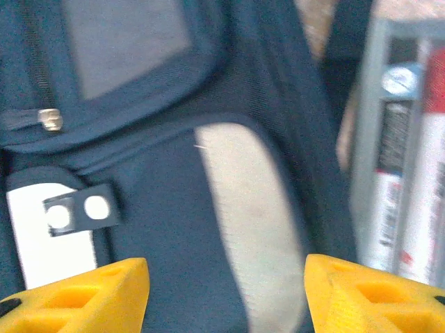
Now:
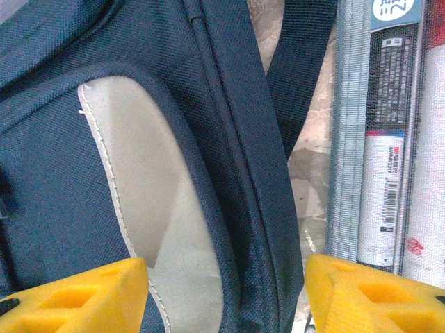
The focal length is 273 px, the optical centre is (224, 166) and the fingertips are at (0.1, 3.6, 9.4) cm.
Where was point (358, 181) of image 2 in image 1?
[366, 205]
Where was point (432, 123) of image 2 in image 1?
[423, 169]
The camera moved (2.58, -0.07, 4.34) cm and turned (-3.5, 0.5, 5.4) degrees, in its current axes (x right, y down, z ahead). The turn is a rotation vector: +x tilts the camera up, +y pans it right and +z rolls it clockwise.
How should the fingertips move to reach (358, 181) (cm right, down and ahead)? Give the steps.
Match in image 1: (366, 205)
Lens distortion: small
Without the rotation = (366, 205) rotated by (3.5, -0.5, -5.4) degrees = (364, 175)
Shift in x = 364 - 358 = 6 px, too small to triangulate
Depth ≈ 11.8 cm
Right of the camera = (x - centre x) * depth / focal length = (358 - 224) * 11.8 / 273 = 5.8 cm
Down from the camera = (y - centre y) * depth / focal length = (181 - 166) * 11.8 / 273 = 0.6 cm
From the fingertips = (right, down, depth) - fingertips = (5.8, 0.6, 11.8) - (0.1, 3.6, 9.4) = (5.7, -3.0, 2.4) cm
Is that point where the fingertips would close? no
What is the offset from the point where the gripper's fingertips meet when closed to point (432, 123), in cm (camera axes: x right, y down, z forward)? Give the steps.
Match in image 1: (423, 169)
Lens distortion: small, but the point shifts too little to triangulate reliably
Depth ≈ 11.0 cm
Right of the camera = (x - centre x) * depth / focal length = (432 - 224) * 11.0 / 273 = 8.4 cm
Down from the camera = (y - centre y) * depth / focal length = (123 - 166) * 11.0 / 273 = -1.7 cm
From the fingertips = (right, down, depth) - fingertips = (8.4, -1.7, 11.0) - (0.1, 3.6, 9.4) = (8.3, -5.3, 1.6) cm
Is that point where the fingertips would close? no
